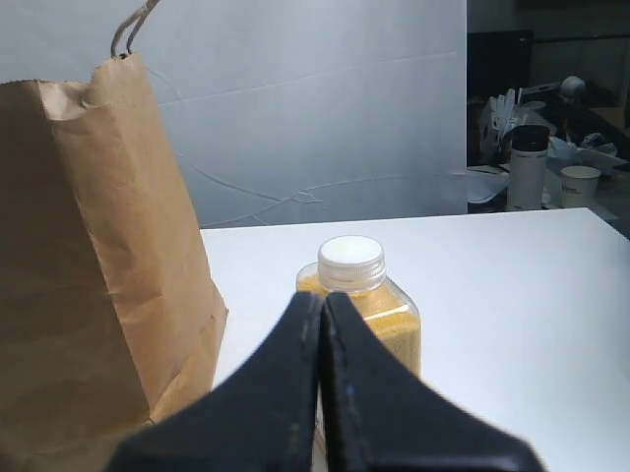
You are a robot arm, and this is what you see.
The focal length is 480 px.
**please estimate depth for pixel (209,273)
Roughly is fine.**
42 centimeters.

**Camera distance of pixel (491,221)? Roughly is fine.**
69 centimeters.

**Please tell me the depth of pixel (473,380) as seen from the camera. Roughly is fine.**
40 centimeters.

**Determine whether pixel (273,237) is positioned at a distance of less than 50 centimeters from the camera.**
No.

**Along the viewing direction, how far away is pixel (446,176)? Roughly is fine.**
97 centimeters.

**What depth does the camera see pixel (242,101) at? Roughly is fine.**
91 centimeters.

**How far is pixel (273,237) to pixel (610,239)? Roughly is fine.**
44 centimeters.

